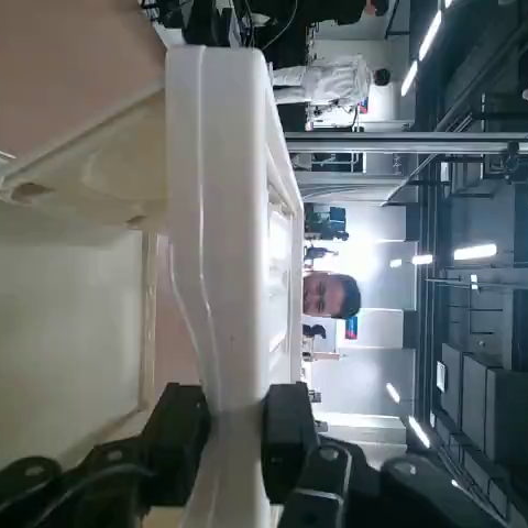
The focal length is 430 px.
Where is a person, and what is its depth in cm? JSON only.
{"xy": [331, 295], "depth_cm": 157.8}
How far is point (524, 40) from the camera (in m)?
4.302
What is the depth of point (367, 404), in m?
6.653
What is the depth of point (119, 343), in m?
0.487
